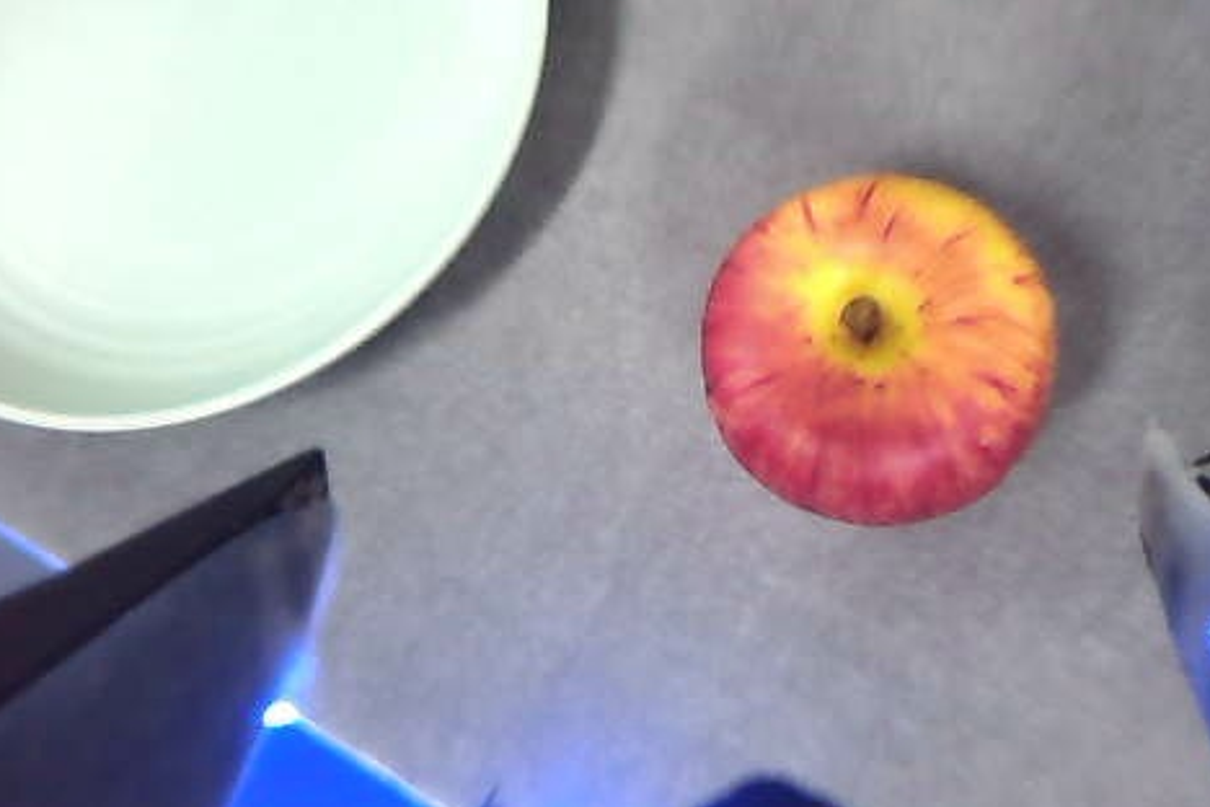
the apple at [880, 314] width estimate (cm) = 6.8
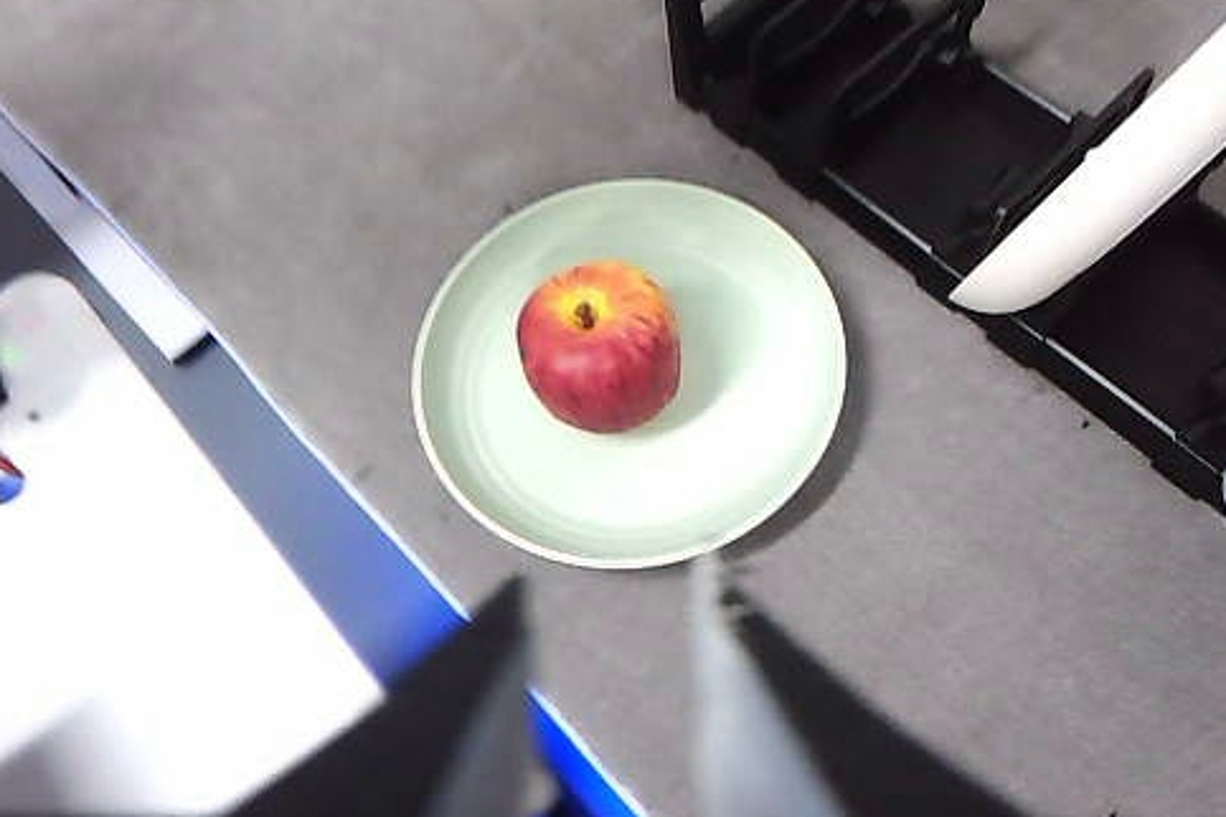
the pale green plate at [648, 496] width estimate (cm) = 19.7
